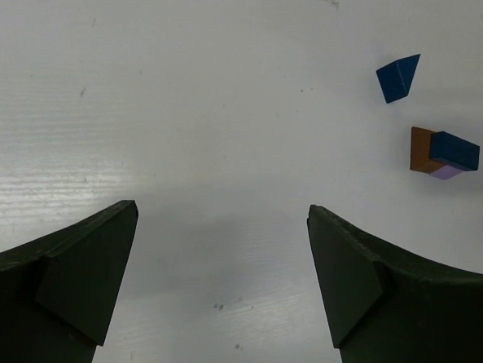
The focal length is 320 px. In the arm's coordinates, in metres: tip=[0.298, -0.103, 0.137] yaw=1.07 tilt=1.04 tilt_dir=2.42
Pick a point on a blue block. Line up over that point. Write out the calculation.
Blue block: at (453, 151)
Spot straight below the gripper: (170, 211)
Gap right in the picture ≈ 0.294 m
Gap up in the picture ≈ 0.067 m
Picture right, in the arm's axes = (cos(yaw), sin(yaw)) = (cos(1.07), sin(1.07)) = (0.480, 0.877)
Picture up, in the arm's axes = (-sin(yaw), cos(yaw)) = (-0.877, 0.480)
Move = gap right × picture right + gap up × picture up = 0.294 × (0.480, 0.877) + 0.067 × (-0.877, 0.480) = (0.082, 0.290) m
Goal = tip + move = (0.298, -0.103) + (0.082, 0.290) = (0.380, 0.187) m
Length of the move = √(0.082² + 0.290²) = 0.301 m
Lined up to begin with (within 0.02 m)? 0.301 ≥ 0.02, so no
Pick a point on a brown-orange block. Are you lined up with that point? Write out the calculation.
Brown-orange block: at (422, 163)
Spot straight below the gripper: (170, 211)
Gap right in the picture ≈ 0.278 m
Gap up in the picture ≈ 0.056 m
Picture right, in the arm's axes = (cos(yaw), sin(yaw)) = (cos(1.07), sin(1.07)) = (0.480, 0.877)
Picture up, in the arm's axes = (-sin(yaw), cos(yaw)) = (-0.877, 0.480)
Move = gap right × picture right + gap up × picture up = 0.278 × (0.480, 0.877) + 0.056 × (-0.877, 0.480) = (0.084, 0.271) m
Goal = tip + move = (0.298, -0.103) + (0.084, 0.271) = (0.382, 0.168) m
Length of the move = √(0.084² + 0.271²) = 0.284 m
Lined up (within 0.02 m)? 0.284 ≥ 0.02, so no
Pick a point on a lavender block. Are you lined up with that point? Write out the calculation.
Lavender block: at (445, 172)
Spot straight below the gripper: (170, 211)
Gap right in the picture ≈ 0.318 m
Gap up in the picture ≈ 0.049 m
Picture right, in the arm's axes = (cos(yaw), sin(yaw)) = (cos(1.07), sin(1.07)) = (0.480, 0.877)
Picture up, in the arm's axes = (-sin(yaw), cos(yaw)) = (-0.877, 0.480)
Move = gap right × picture right + gap up × picture up = 0.318 × (0.480, 0.877) + 0.049 × (-0.877, 0.480) = (0.110, 0.302) m
Goal = tip + move = (0.298, -0.103) + (0.110, 0.302) = (0.408, 0.199) m
Length of the move = √(0.110² + 0.302²) = 0.321 m
Lined up (within 0.02 m)? 0.321 ≥ 0.02, so no
